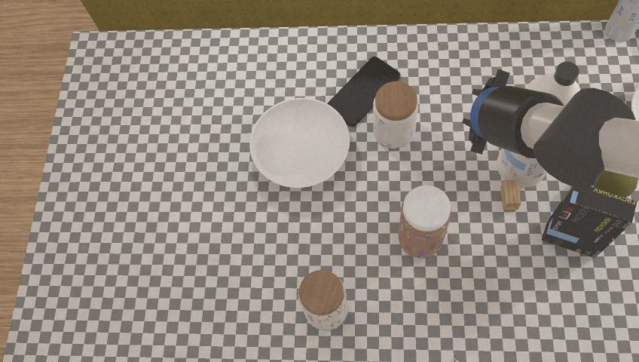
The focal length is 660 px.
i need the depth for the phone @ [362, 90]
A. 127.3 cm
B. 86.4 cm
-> A.
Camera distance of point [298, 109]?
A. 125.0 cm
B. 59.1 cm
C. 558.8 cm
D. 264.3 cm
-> A.
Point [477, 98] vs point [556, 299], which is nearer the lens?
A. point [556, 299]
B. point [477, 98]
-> B.
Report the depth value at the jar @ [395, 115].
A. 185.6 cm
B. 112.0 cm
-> B.
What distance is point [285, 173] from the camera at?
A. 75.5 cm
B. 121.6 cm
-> B.
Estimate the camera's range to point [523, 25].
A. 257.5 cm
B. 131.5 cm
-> B.
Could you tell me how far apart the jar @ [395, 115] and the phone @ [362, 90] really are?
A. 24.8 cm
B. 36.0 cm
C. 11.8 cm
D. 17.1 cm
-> D.
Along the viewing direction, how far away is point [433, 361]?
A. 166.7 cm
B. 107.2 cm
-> B.
